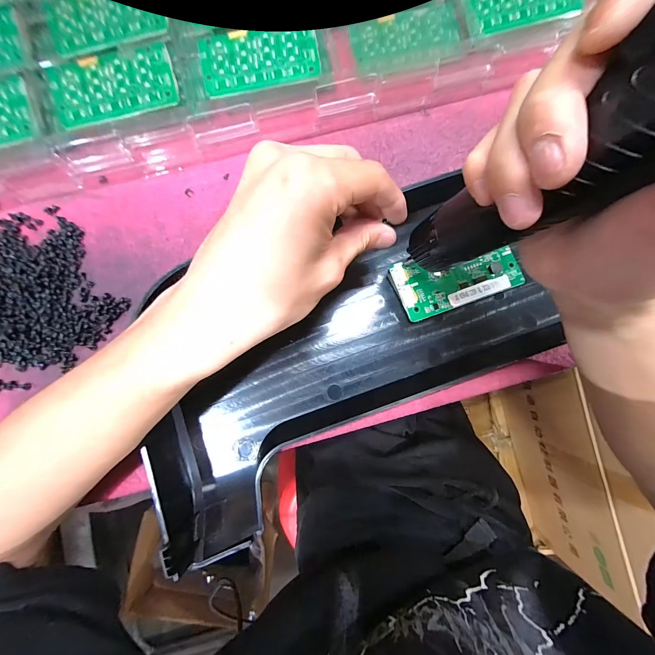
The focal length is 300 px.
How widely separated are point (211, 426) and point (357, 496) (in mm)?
238

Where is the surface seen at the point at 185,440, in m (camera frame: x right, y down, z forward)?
(-0.105, 0.084, 0.225)

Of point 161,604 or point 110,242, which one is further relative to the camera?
point 161,604

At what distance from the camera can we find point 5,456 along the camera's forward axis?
153 mm

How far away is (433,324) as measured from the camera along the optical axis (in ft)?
0.781

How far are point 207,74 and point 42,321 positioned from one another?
9.11 inches

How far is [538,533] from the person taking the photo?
0.732m

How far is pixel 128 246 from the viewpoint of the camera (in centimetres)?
24.6

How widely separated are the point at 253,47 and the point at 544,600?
1.664ft

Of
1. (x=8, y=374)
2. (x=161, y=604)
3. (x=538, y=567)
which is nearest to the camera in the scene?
(x=8, y=374)

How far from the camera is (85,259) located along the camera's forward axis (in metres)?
0.243

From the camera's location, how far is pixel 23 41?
24.5 centimetres

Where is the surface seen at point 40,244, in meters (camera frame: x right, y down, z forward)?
(-0.226, -0.065, 0.240)

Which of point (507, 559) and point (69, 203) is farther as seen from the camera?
point (507, 559)

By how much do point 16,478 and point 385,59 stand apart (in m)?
0.388

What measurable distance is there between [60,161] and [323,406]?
0.889 ft

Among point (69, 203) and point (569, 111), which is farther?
point (69, 203)

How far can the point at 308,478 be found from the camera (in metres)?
0.448

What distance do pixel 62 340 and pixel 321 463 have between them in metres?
0.323

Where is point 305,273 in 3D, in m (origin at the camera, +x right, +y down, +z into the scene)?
(-0.010, -0.024, 0.137)

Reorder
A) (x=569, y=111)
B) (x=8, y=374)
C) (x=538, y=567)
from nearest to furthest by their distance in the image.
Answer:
(x=569, y=111), (x=8, y=374), (x=538, y=567)

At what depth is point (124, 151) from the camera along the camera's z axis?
0.238 metres

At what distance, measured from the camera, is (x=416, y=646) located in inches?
7.80
